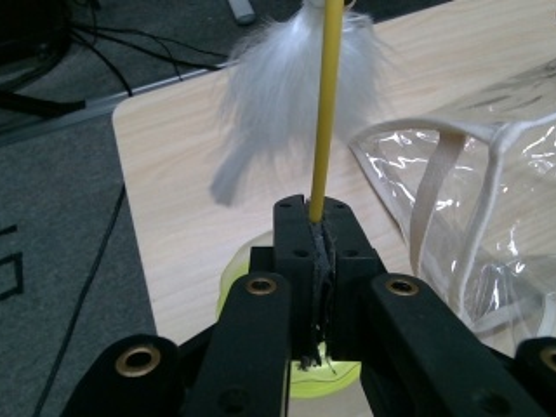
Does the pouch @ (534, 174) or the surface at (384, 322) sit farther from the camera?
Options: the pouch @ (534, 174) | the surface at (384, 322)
the pouch @ (534, 174)
